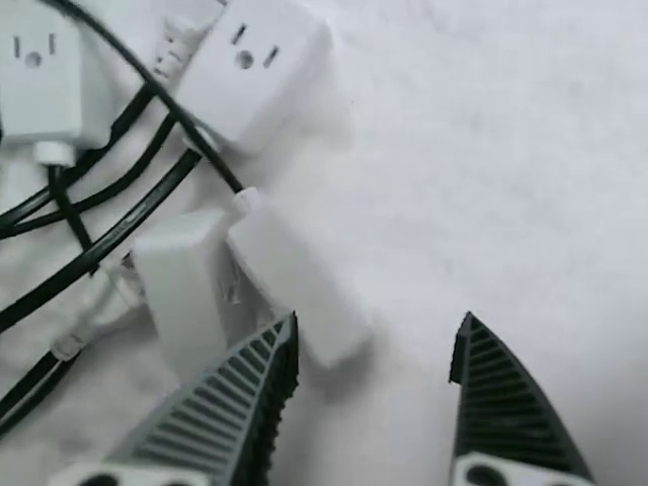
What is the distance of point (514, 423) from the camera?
3.32 inches

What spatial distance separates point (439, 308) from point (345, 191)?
5.2 centimetres

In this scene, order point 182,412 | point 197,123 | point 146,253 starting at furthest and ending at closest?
point 197,123 > point 146,253 > point 182,412

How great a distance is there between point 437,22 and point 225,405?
0.460ft

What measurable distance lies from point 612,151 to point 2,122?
0.662 ft

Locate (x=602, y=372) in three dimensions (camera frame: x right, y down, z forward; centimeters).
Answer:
(9.2, 4.2, 15.2)

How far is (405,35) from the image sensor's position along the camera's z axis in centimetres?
15.9

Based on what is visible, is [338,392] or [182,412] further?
[338,392]

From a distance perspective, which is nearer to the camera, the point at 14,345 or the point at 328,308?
the point at 328,308

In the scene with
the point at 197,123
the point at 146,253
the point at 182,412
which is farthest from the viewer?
the point at 197,123

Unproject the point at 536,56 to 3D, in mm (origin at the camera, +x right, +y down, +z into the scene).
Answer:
(71, -64, 156)

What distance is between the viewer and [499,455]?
0.254ft

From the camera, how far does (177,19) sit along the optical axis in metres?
0.159

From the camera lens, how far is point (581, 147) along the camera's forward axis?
6.05 inches

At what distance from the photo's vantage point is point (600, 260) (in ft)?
0.500

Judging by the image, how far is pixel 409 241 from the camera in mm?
158

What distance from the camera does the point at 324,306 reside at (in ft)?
0.480

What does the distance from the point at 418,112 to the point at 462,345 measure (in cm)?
8.5

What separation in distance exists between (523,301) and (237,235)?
9.8 cm

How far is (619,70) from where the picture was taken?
6.03 inches

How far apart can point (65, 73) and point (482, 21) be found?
0.140 m

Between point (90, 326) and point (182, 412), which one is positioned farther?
point (90, 326)

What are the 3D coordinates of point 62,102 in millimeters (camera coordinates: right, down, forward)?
(-85, -45, 148)
